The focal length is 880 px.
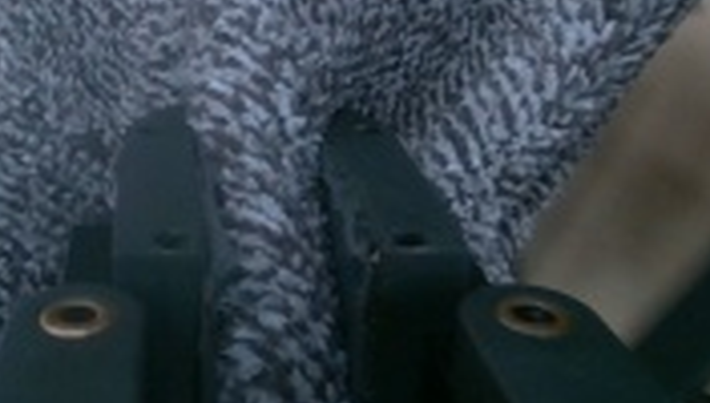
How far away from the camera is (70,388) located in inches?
2.41

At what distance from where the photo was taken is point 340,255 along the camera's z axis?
8.2cm

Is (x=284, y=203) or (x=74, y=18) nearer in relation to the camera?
(x=284, y=203)

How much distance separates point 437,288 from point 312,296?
0.01m

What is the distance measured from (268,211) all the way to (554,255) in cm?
11.4

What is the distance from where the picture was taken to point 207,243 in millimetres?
75

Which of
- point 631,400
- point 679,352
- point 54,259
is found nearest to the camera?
point 631,400

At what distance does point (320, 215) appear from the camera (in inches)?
3.40

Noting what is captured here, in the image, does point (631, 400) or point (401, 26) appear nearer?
point (631, 400)

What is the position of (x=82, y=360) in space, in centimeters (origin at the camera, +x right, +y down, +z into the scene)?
(-2.0, 1.2, 6.4)

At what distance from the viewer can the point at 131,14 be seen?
0.345ft

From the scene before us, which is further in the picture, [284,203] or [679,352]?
[679,352]

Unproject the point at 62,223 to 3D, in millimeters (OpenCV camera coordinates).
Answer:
(-33, 3, 95)

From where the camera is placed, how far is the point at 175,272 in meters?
0.07

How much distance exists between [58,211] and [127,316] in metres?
0.03

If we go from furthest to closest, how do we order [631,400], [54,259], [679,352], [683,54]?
[683,54]
[679,352]
[54,259]
[631,400]

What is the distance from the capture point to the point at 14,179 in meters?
0.10

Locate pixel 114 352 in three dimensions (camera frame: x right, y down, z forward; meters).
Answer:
(-0.018, 0.011, 0.065)

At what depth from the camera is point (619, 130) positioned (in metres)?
0.20

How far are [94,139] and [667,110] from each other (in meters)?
0.15

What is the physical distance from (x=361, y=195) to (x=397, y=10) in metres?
0.03

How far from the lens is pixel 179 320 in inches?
2.89
